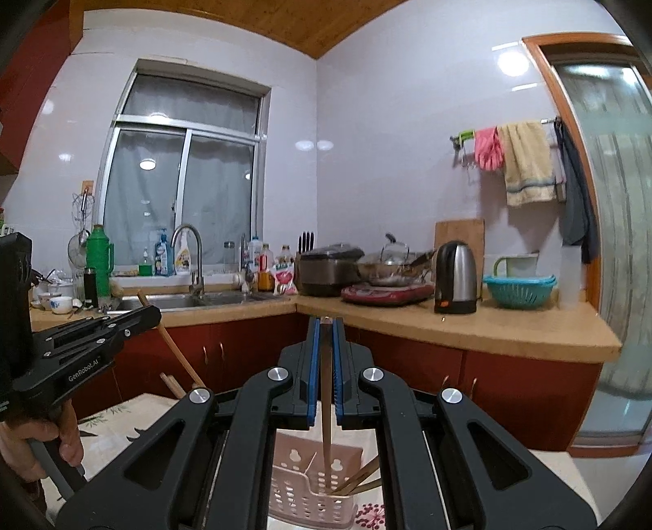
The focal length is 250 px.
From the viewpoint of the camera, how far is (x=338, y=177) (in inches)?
66.31

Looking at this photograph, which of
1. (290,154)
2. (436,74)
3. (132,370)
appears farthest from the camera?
(290,154)

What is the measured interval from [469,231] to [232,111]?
6.072ft

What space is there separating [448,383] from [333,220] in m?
1.356

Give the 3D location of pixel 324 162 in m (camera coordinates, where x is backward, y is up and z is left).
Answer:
(-1.792, 0.775, 0.014)

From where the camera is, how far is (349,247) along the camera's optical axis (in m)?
1.244

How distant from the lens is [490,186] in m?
0.913

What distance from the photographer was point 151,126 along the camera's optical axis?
1.175 m

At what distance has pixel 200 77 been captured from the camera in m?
1.320

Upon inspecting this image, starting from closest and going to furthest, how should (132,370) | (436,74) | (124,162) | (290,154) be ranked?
1. (132,370)
2. (436,74)
3. (124,162)
4. (290,154)

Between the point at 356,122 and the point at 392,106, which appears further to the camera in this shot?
the point at 356,122

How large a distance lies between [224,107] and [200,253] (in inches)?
48.65

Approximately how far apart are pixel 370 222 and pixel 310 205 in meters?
0.548

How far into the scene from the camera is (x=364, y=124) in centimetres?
147.0

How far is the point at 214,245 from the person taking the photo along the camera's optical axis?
154.0cm

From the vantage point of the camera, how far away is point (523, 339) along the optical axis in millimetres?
403

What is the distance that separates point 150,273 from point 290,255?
2.703 feet

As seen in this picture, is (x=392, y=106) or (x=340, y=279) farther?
(x=392, y=106)

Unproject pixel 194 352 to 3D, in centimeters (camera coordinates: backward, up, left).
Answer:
(-77.2, -31.3, 46.7)

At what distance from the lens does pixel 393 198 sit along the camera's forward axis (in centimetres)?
134.2

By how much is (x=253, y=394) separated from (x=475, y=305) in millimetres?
810

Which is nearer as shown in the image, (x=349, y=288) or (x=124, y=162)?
(x=349, y=288)

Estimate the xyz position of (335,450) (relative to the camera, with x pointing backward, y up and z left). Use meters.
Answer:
(-0.248, -0.228, -0.012)
